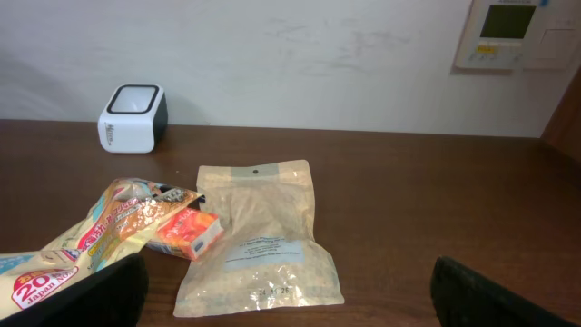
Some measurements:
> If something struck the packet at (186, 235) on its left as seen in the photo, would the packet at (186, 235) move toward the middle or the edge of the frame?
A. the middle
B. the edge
A
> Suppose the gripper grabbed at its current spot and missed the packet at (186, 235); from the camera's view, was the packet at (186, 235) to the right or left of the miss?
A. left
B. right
A
